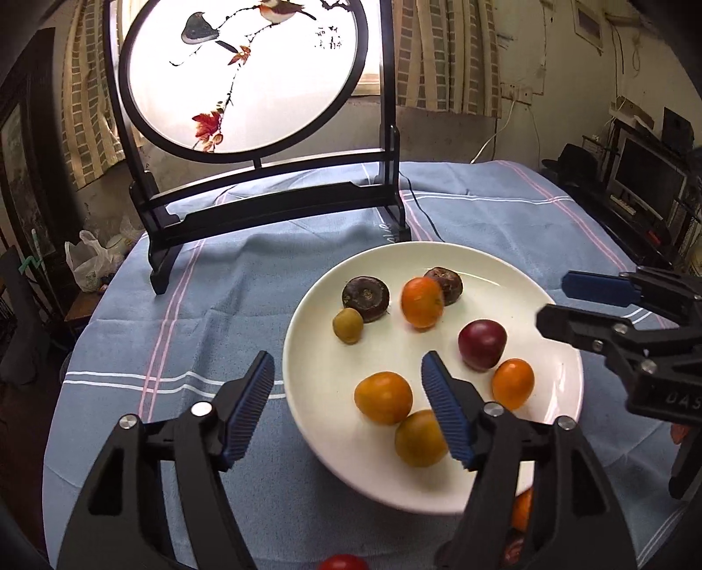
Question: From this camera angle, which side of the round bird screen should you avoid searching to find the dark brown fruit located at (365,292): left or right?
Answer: left

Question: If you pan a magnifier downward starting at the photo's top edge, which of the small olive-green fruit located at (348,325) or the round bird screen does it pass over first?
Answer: the round bird screen

